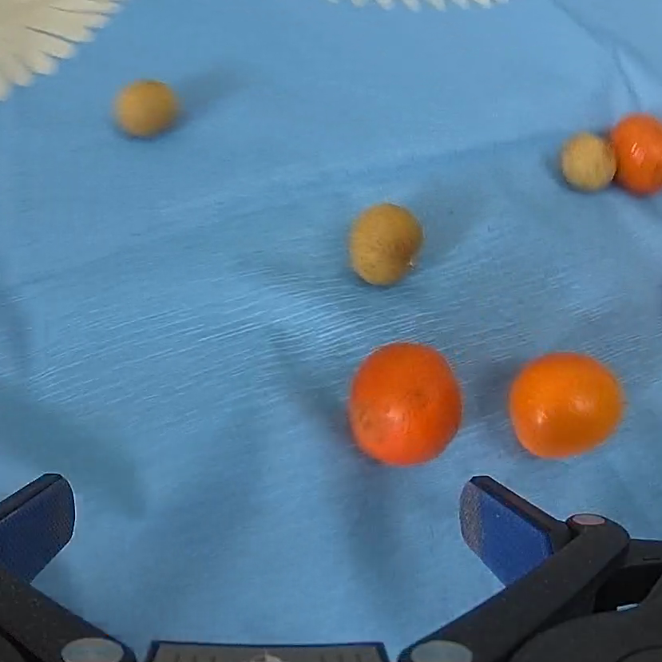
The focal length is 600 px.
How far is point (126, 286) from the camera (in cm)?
21.7
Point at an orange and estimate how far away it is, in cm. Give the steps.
Location: (405, 393)
Edges: (405, 343), (405, 465)
Size in pixels = 465 - 343 = 122 px
Actual size ≈ 3.6 cm
Depth = focal length * actual size / size in pixels = 600 * 3.6 / 122 = 17.7 cm
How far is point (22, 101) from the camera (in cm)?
26.5
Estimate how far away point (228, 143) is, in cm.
24.3
